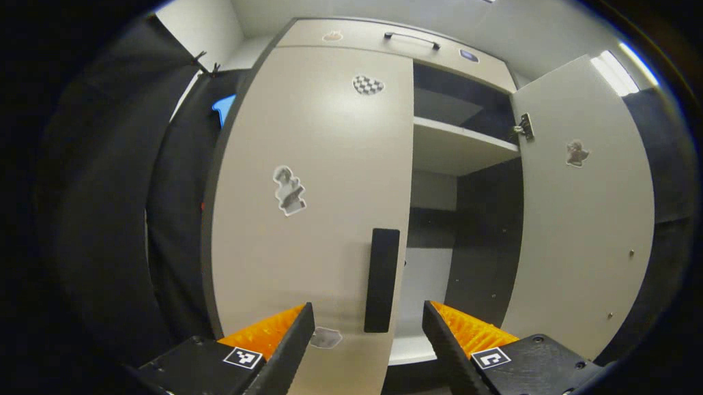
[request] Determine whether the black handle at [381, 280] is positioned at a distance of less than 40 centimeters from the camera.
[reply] yes
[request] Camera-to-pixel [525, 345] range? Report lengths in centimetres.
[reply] about 4.9 centimeters
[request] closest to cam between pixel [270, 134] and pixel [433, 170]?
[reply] pixel [270, 134]
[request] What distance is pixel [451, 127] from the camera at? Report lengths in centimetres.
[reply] about 28.4 centimeters
